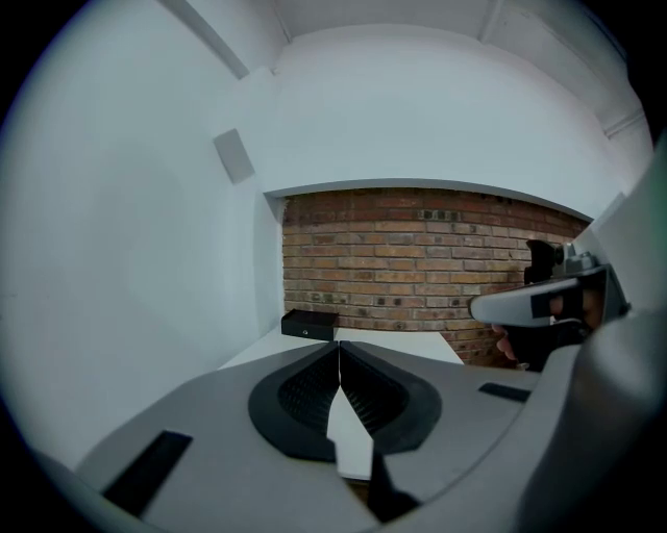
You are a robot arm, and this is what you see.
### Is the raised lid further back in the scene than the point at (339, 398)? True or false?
I can't see the raised lid here.

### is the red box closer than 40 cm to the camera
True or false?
I can't see the red box here.

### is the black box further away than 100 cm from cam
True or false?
False.

